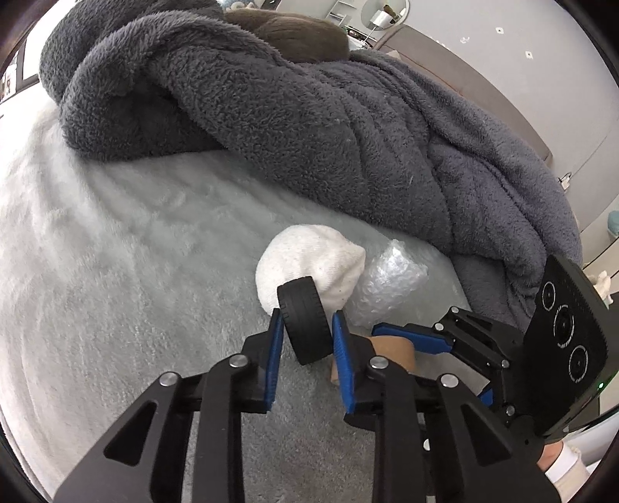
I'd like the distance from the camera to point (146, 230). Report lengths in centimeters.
That's 12.7 centimeters.
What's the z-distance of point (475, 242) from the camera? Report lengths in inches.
About 10.1 inches from the camera.
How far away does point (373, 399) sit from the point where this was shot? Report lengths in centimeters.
Point (373, 399) sits about 6.5 centimeters away.
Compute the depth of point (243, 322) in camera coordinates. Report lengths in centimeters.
Approximately 13.0 centimeters.
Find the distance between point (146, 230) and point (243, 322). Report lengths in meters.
Somewhere around 0.087 meters.
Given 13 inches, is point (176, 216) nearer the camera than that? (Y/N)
Y.
